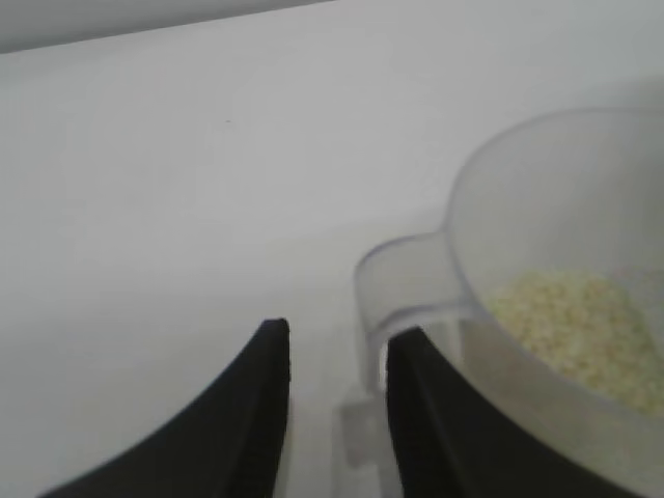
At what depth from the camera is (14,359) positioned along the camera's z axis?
0.571ft

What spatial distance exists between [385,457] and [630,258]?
11.3 centimetres

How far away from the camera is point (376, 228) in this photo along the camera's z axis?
204mm

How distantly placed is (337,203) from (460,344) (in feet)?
0.256

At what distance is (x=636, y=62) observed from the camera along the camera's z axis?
0.896 feet

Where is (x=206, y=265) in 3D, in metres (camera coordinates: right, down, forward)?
(-0.049, 0.011, 0.196)

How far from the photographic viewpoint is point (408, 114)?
25.7 centimetres

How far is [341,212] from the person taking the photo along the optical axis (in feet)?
0.693

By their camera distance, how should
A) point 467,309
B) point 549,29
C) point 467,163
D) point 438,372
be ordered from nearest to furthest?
point 438,372 < point 467,309 < point 467,163 < point 549,29

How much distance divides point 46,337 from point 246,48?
0.205 meters

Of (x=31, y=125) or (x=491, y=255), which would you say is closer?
(x=491, y=255)

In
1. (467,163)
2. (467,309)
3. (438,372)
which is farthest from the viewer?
(467,163)

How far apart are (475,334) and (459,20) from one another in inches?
9.06

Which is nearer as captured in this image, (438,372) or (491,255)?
(438,372)

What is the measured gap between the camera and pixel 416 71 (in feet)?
0.941

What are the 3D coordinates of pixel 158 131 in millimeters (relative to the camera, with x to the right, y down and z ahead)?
(-88, -51, 259)

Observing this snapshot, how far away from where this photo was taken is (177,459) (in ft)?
0.221

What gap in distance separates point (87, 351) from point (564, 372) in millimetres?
148

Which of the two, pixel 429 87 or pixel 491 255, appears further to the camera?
pixel 429 87

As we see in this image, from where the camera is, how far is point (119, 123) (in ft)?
0.868

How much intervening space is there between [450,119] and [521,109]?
3.4 cm

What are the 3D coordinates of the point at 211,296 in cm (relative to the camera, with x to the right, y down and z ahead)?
(-4.5, 2.1, 18.6)

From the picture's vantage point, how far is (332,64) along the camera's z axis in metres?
0.299
